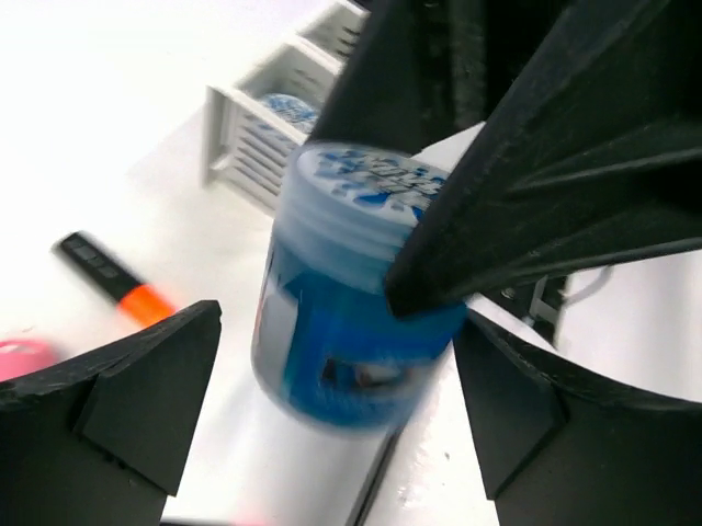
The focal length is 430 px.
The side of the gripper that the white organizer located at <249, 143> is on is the left.
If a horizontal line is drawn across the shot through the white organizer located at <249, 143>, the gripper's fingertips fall below it.
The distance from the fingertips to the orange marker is 0.243 metres.
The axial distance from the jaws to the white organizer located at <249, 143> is 0.217 metres.
